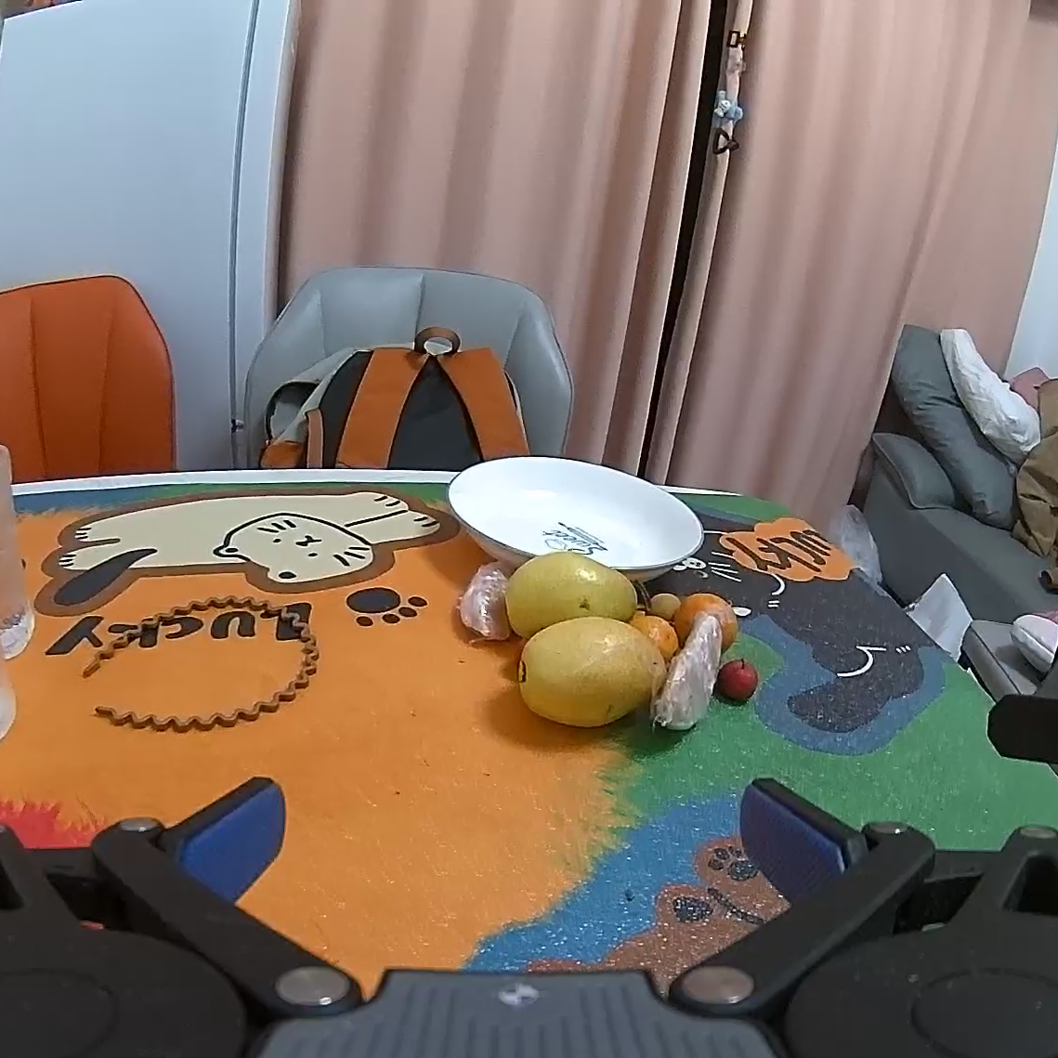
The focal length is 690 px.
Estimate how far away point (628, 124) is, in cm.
137.7
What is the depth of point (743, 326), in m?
1.714
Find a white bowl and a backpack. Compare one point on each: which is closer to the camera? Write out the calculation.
White bowl: at (525, 509), depth ≈ 60.1 cm
Backpack: at (365, 409), depth ≈ 86.7 cm
Depths: 60.1 < 86.7
Closer to the camera: white bowl
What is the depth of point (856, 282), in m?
1.721
